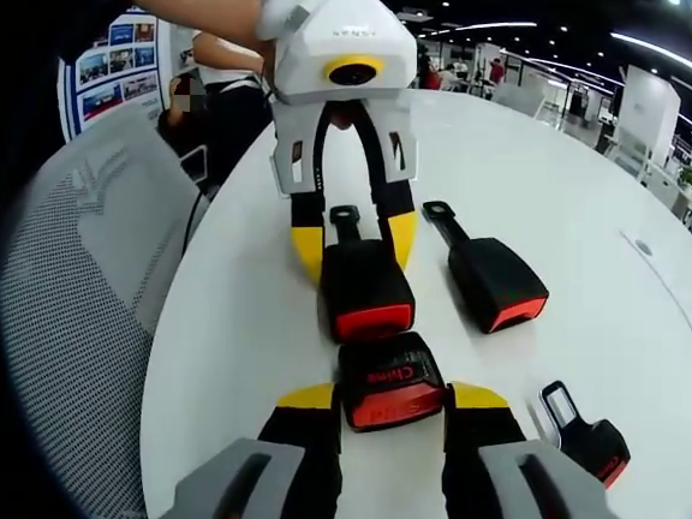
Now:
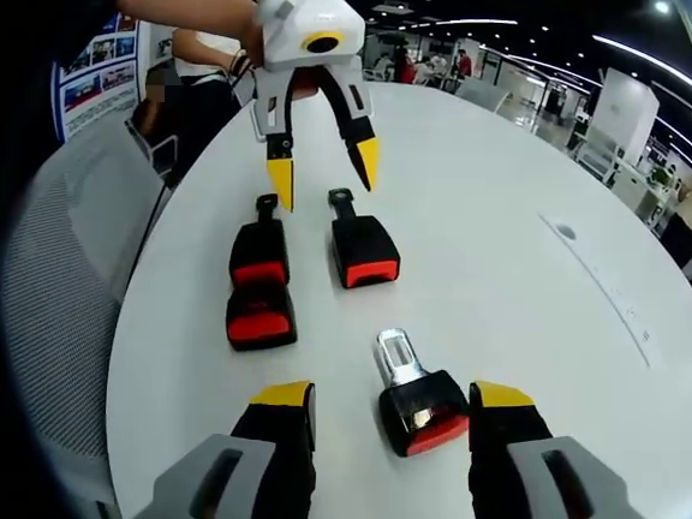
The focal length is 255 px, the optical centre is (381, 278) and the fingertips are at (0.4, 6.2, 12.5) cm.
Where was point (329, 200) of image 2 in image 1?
[426, 213]
